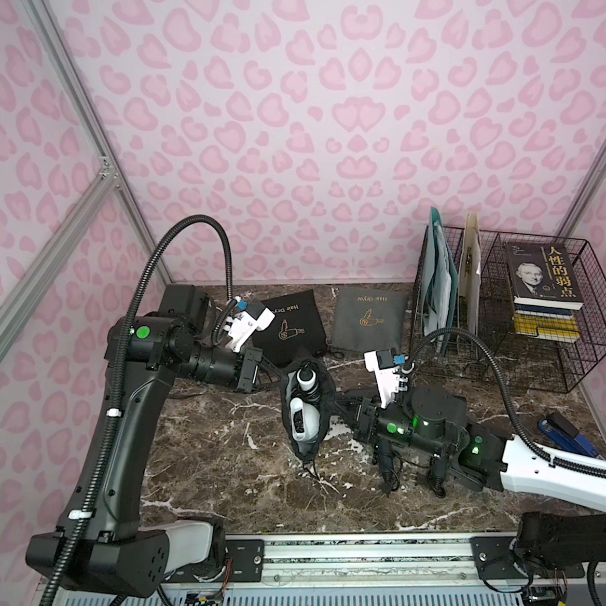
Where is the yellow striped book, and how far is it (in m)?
(561, 322), 0.960 m
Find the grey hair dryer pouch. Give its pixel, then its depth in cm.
(366, 320), 113.6 cm
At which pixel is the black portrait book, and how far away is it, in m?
(545, 275), 0.936 m
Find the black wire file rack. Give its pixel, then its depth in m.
(529, 307), 0.920 m
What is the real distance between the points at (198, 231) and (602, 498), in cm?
109.0
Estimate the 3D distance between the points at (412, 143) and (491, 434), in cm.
70.7
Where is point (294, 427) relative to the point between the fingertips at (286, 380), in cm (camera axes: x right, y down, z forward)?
1.3, 8.4, 1.9
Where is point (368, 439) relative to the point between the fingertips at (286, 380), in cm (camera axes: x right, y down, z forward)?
13.1, 8.1, -5.5
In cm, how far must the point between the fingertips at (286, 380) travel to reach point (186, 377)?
16.4
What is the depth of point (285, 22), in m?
0.77
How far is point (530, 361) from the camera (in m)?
1.04
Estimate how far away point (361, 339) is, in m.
1.09
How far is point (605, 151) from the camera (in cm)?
93.0
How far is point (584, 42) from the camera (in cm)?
78.5
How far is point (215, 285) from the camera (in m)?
1.24
